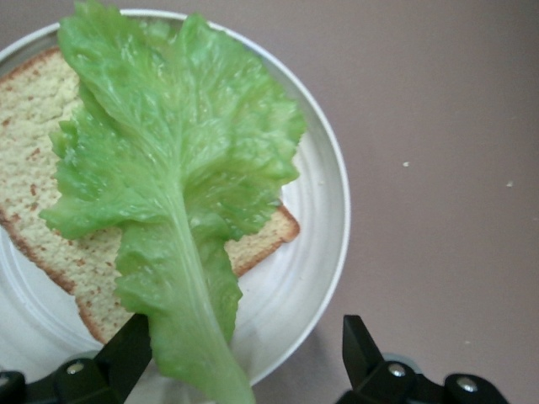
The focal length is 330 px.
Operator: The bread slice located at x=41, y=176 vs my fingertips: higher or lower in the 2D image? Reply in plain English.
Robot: In the 2D image, the bread slice located at x=41, y=176 appears higher than the fingertips.
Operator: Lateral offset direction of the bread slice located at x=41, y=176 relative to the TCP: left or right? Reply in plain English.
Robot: The lateral correction needed for the bread slice located at x=41, y=176 is to the left.
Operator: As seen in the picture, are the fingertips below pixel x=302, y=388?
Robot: No.
